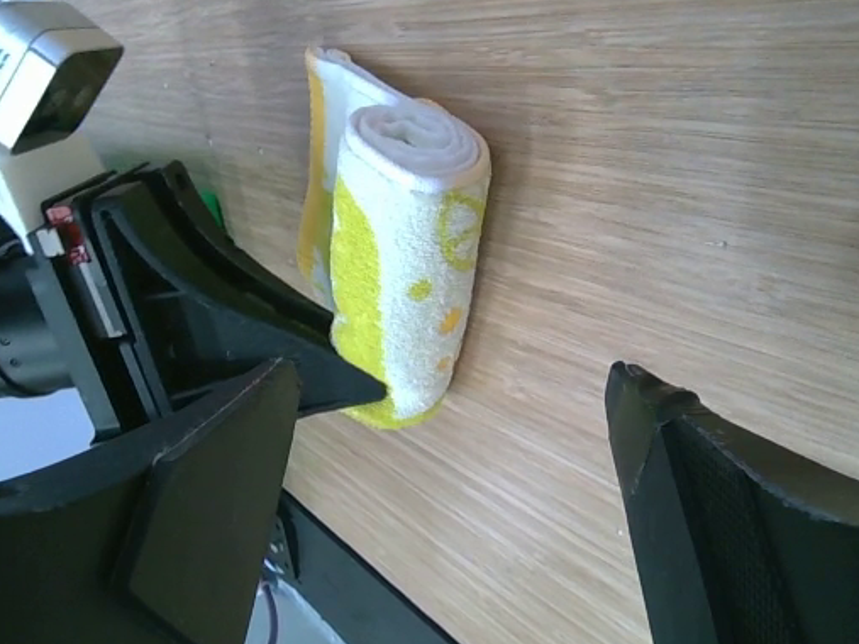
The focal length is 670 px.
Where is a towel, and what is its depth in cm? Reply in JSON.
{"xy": [393, 212], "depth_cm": 20.7}
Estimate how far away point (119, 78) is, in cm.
48.9
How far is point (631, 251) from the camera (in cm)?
20.0
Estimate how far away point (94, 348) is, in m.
0.23
